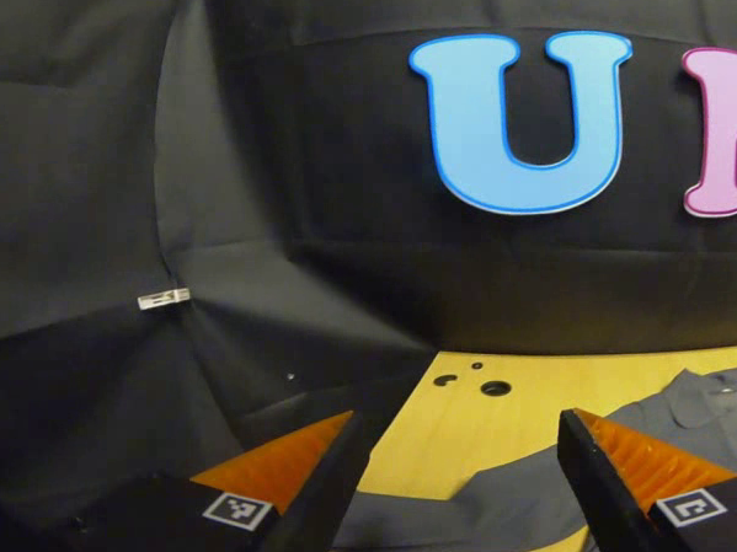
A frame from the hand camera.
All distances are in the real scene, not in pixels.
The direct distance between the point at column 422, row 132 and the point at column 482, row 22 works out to 8.6 in.
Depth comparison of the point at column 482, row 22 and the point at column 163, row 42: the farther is the point at column 163, row 42.
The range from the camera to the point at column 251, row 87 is 24.0 in.
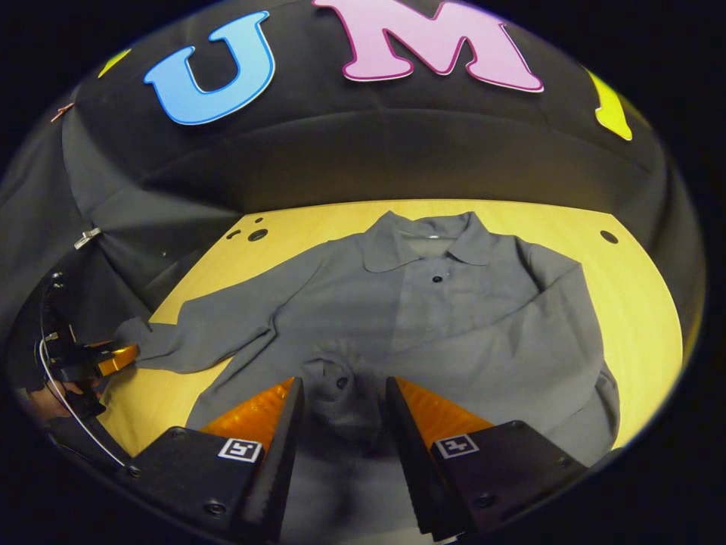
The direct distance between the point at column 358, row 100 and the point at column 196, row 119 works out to 12.5 in.
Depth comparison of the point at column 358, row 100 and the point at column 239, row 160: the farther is the point at column 239, row 160.
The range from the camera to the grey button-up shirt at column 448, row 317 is 11.3 in.
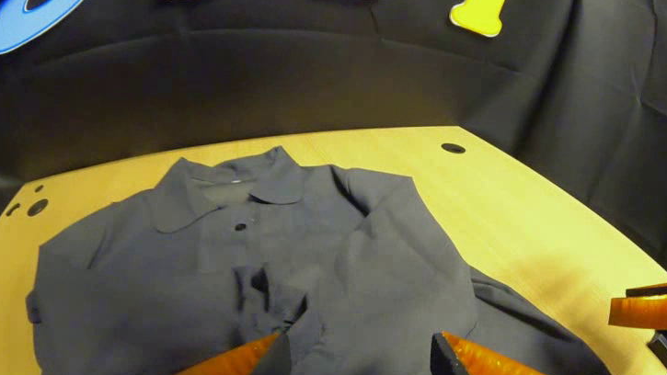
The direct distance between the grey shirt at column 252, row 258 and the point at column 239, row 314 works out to 2.8 in.
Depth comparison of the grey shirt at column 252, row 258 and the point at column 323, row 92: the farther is the point at column 323, row 92.
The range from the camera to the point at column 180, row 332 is 7.7 in.
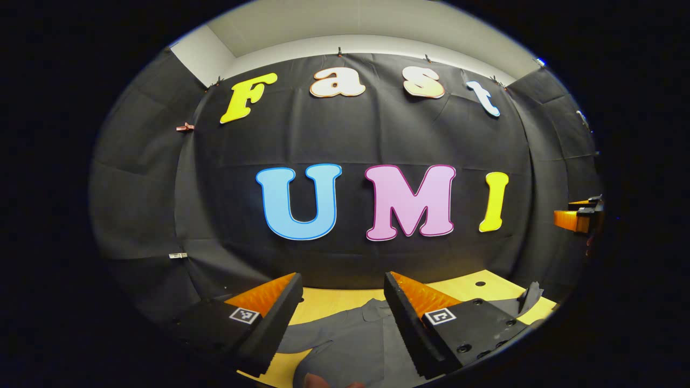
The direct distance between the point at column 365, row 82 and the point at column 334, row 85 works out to 5.5 in.
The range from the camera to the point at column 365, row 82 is 23.7 in.
